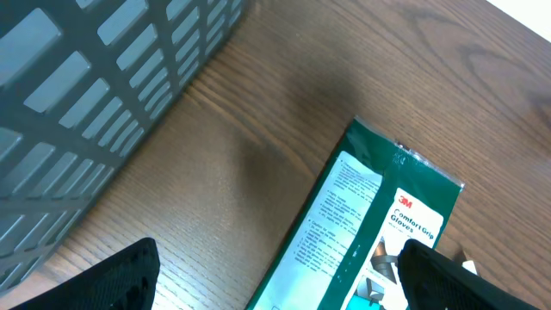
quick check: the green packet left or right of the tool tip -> right
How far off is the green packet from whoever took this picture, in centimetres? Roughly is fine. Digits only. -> 28
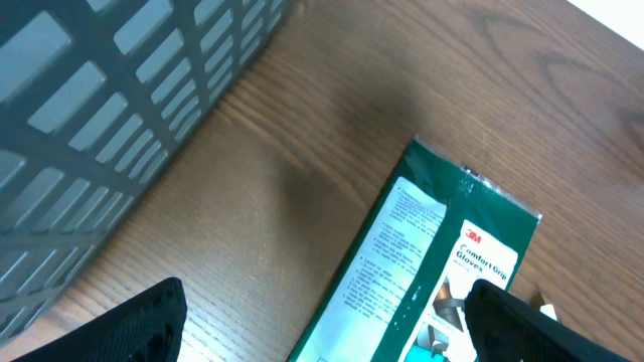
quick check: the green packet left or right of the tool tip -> right
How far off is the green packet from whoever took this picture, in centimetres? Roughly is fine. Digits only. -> 28
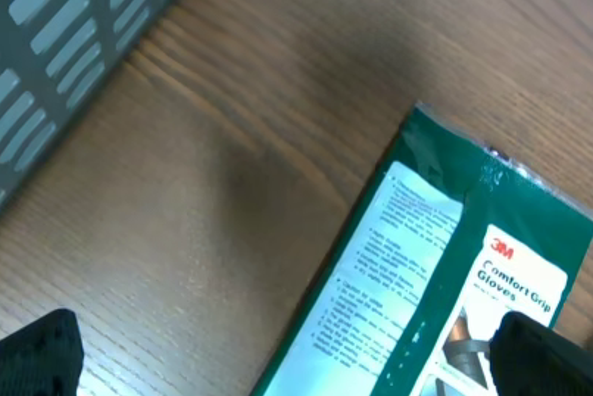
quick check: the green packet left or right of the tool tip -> right
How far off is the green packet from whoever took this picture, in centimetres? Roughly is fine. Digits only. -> 28
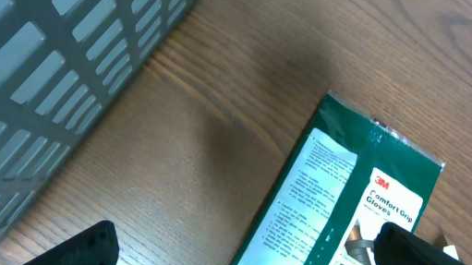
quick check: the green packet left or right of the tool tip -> right
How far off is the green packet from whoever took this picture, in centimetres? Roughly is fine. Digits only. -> 28
